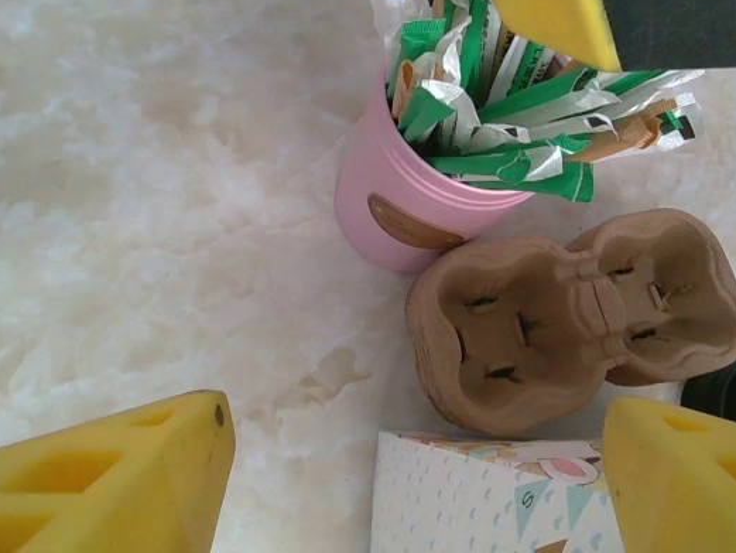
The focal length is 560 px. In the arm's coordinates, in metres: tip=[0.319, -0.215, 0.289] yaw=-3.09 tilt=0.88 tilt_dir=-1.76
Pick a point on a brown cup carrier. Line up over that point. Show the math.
Brown cup carrier: pixel (523, 323)
Spot straight below the gripper: (288, 438)
Offset right in the image: about 0.139 m
Offset up in the image: about 0.071 m
Image right, in the arm's axes = (cos(yaw), sin(yaw)) = (cos(-3.09), sin(-3.09)) = (-0.999, -0.052)
Image up, in the arm's axes = (-sin(yaw), cos(yaw)) = (0.052, -0.999)
Move = offset right * image right + offset up * image up = 0.139 * (-0.999, -0.052) + 0.071 * (0.052, -0.999) = (-0.135, -0.078) m
Target = tip + move = (0.319, -0.215) + (-0.135, -0.078) = (0.184, -0.293) m
Distance to move = sqrt((-0.135)^2 + (-0.078)^2) = 0.156 m
Lined up already (within 0.02 m)? 0.156 >= 0.02, so no
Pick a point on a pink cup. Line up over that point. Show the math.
Pink cup: pixel (403, 212)
Spot straight below the gripper: (288, 438)
Offset right in the image: about 0.042 m
Offset up in the image: about 0.112 m
Image right, in the arm's axes = (cos(yaw), sin(yaw)) = (cos(-3.09), sin(-3.09)) = (-0.999, -0.052)
Image up, in the arm's axes = (-sin(yaw), cos(yaw)) = (0.052, -0.999)
Move = offset right * image right + offset up * image up = 0.042 * (-0.999, -0.052) + 0.112 * (0.052, -0.999) = (-0.036, -0.114) m
Target = tip + move = (0.319, -0.215) + (-0.036, -0.114) = (0.283, -0.329) m
Distance to move = sqrt((-0.036)^2 + (-0.114)^2) = 0.120 m
Lined up already (within 0.02 m)? 0.120 >= 0.02, so no
